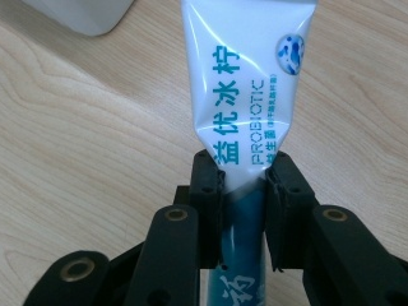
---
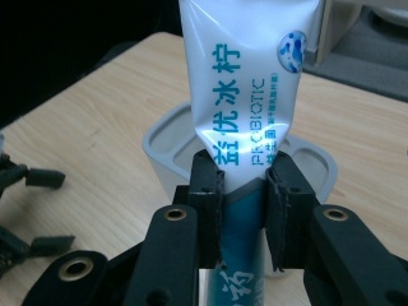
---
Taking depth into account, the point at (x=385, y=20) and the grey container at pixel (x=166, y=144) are 1786mm apart.
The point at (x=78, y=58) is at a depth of 1415mm.
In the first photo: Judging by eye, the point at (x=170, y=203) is 184mm from the camera.
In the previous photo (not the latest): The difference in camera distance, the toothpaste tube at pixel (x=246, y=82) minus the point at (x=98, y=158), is -109mm.
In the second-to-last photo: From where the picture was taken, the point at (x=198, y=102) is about 84mm away.
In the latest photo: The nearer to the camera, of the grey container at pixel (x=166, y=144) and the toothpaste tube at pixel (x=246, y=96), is the toothpaste tube.
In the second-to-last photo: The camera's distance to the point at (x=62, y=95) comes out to 198mm.
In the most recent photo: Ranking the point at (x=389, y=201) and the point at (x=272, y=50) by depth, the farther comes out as the point at (x=389, y=201).
